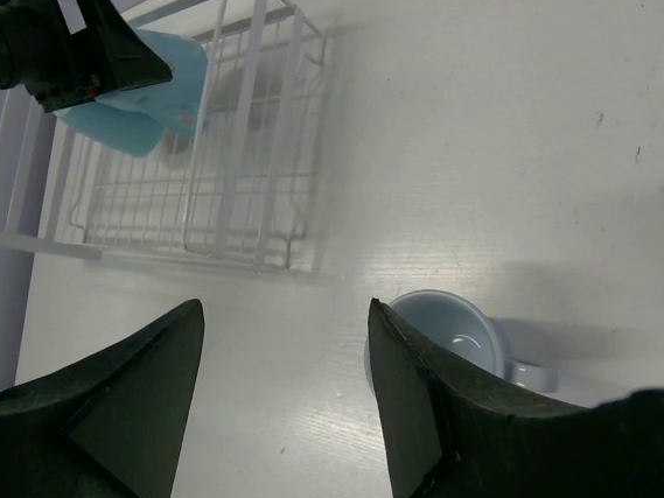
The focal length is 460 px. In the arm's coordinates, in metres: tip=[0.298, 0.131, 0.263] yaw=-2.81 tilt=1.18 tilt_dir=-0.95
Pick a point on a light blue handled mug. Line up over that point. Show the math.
Light blue handled mug: pixel (445, 316)
Going straight down, the gripper lands at: (474, 334)
Gap right in the picture: about -0.010 m
Gap up in the picture: about 0.012 m
Picture right, in the arm's axes = (cos(yaw), sin(yaw)) = (cos(-2.81), sin(-2.81)) = (-0.946, -0.326)
Picture up, in the arm's axes = (-sin(yaw), cos(yaw)) = (0.326, -0.946)
Move = gap right * picture right + gap up * picture up = -0.010 * (-0.946, -0.326) + 0.012 * (0.326, -0.946) = (0.013, -0.008) m
Goal = tip + move = (0.298, 0.131) + (0.013, -0.008) = (0.311, 0.123) m
Length of the move = sqrt(0.013^2 + (-0.008)^2) = 0.015 m
Already lined up (within 0.02 m)? 0.015 < 0.02, so yes
